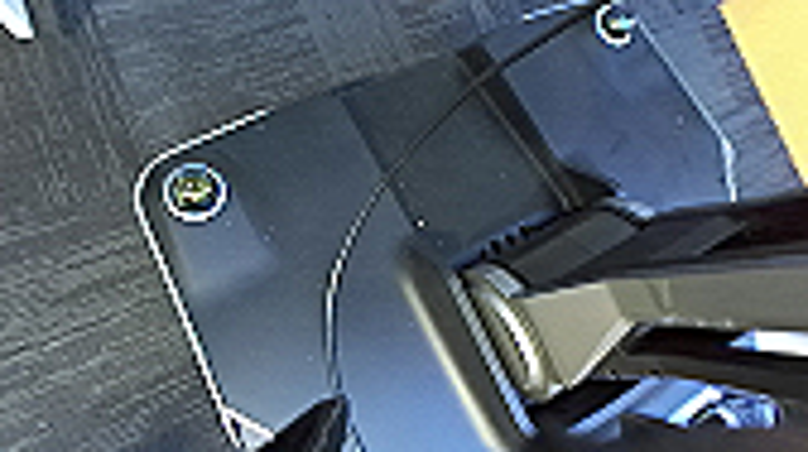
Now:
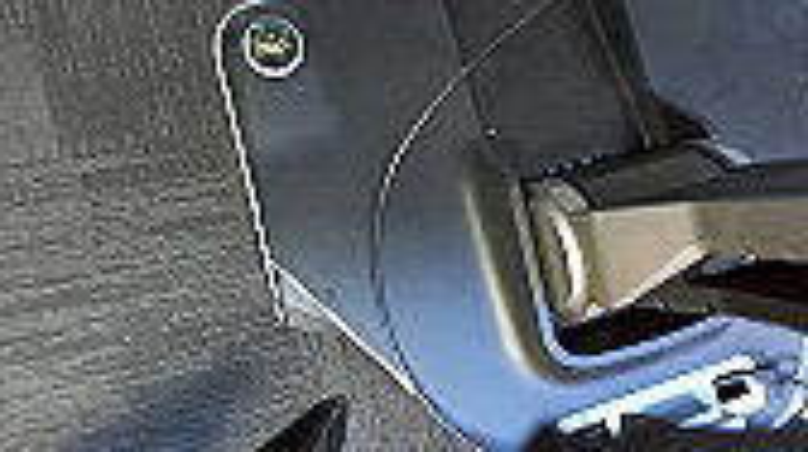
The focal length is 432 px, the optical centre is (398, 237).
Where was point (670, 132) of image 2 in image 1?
[582, 193]
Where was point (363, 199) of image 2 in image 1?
[310, 320]
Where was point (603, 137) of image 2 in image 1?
[525, 206]
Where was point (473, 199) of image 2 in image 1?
[417, 295]
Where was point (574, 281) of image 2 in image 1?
[529, 362]
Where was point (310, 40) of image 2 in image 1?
[230, 179]
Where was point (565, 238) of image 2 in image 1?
[509, 320]
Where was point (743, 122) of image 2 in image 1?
[642, 169]
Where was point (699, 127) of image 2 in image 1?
[605, 186]
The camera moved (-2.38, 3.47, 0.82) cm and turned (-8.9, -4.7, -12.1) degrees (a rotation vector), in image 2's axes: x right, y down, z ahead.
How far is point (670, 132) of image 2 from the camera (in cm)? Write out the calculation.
Same point in image 1: (582, 193)
Lens distortion: small
Without the rotation = (582, 193) rotated by (8.9, 4.7, 12.1) degrees = (643, 167)
Disparity in y = 167 − 132 = 35 px
Pixels from centre = 167 − 237 = -70 px
Depth = (focal length × move down − pixels from centre × move ahead) / disparity = (432 × 3.47 − (-70) × 0.82) / 35 = (1499.04 − (-57.4)) / 35 = 1556.44 / 35 = 44.5 cm
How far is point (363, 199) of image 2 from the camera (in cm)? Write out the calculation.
Same point in image 1: (310, 320)
Lens distortion: small
Without the rotation = (310, 320) rotated by (8.9, 4.7, 12.1) degrees = (339, 236)
Disparity in y = 236 − 199 = 37 px
Pixels from centre = 236 − 237 = -1 px
Depth = (focal length × move down − pixels from centre × move ahead) / disparity = (432 × 3.47 − (-1) × 0.82) / 37 = (1499.04 − (-0.82)) / 37 = 1499.86 / 37 = 40.5 cm
